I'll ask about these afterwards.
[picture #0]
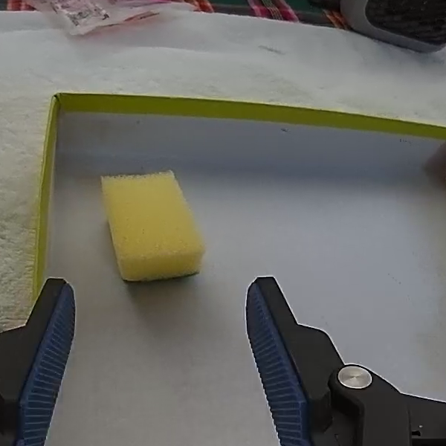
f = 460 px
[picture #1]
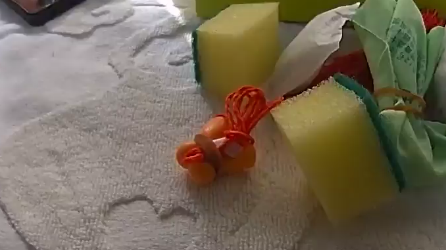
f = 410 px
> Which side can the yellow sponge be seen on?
right
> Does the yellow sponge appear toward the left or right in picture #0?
left
